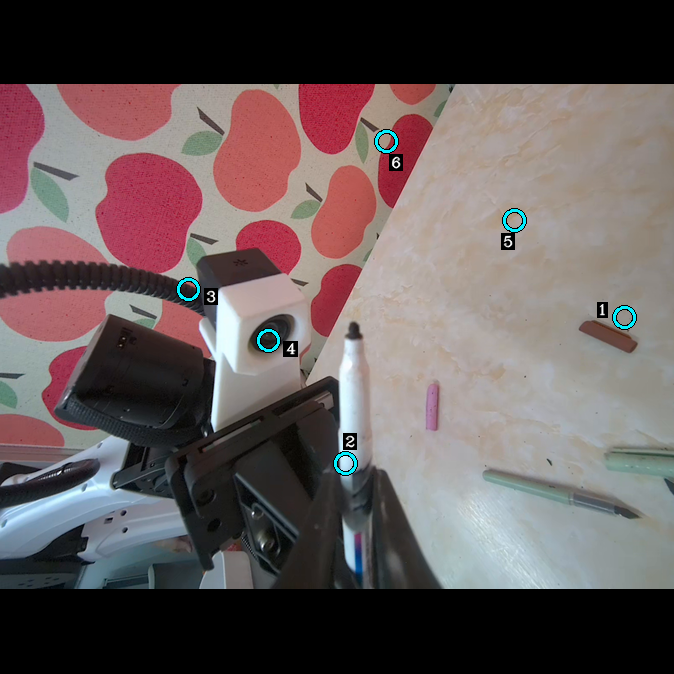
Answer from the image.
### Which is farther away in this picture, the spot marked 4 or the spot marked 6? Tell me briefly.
My answer is the spot marked 6.

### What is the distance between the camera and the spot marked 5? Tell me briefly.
About 0.359 m from the camera.

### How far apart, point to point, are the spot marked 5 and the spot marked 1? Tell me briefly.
The distance is about 0.173 m.

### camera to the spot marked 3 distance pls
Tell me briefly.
Around 0.141 m.

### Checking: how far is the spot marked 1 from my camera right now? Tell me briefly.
0.248 m.

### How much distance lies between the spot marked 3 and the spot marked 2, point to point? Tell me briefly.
I'd say 0.110 m.

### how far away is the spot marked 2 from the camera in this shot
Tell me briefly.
I'd estimate 0.082 m.

